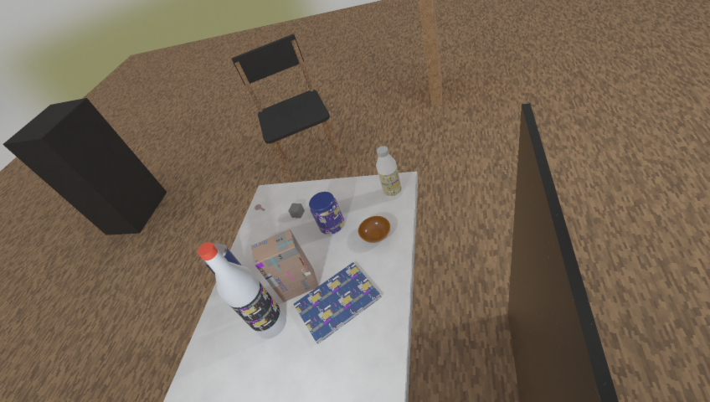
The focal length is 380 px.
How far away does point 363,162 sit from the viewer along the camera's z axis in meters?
2.683

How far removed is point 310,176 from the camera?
8.962ft

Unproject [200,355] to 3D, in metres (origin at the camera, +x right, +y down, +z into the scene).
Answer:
(-0.363, 0.363, 0.892)

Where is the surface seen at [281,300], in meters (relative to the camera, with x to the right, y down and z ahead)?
(-0.182, 0.246, 0.941)

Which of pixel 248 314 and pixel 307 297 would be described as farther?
pixel 307 297

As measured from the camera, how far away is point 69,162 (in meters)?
2.304

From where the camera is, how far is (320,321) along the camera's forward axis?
860mm

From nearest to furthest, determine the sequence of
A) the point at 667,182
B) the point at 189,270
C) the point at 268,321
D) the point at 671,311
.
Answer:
1. the point at 268,321
2. the point at 671,311
3. the point at 667,182
4. the point at 189,270

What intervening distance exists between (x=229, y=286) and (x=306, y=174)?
205.1 centimetres

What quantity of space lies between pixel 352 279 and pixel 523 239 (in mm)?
506

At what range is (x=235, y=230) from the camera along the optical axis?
2.533 m

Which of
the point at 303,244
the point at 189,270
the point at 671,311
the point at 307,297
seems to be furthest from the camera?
the point at 189,270

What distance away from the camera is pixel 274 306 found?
0.847m

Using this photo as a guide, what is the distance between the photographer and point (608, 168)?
2112 mm

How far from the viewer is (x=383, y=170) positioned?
100.5 centimetres

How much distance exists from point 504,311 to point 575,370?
117.6cm

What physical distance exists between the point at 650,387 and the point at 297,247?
144.2 cm

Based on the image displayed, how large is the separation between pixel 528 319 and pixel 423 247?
0.999 m

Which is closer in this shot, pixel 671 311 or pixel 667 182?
pixel 671 311

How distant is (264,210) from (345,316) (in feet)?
1.588

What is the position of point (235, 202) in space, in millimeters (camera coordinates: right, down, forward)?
(-863, 9, 2742)

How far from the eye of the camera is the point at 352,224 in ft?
3.466

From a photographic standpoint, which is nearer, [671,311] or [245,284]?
[245,284]
